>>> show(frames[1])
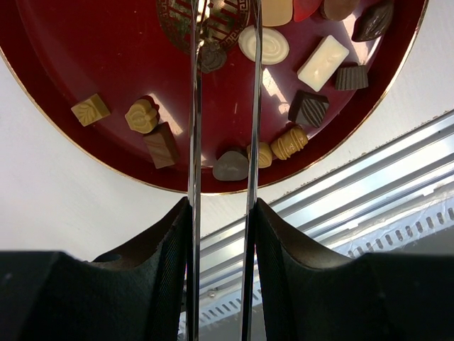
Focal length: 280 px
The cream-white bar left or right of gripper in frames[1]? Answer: Right
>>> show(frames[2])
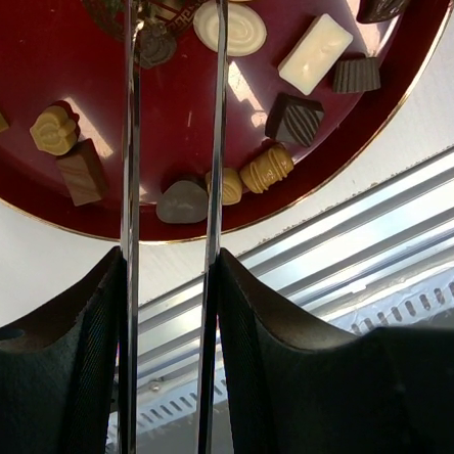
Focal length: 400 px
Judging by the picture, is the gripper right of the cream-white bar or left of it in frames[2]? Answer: Left
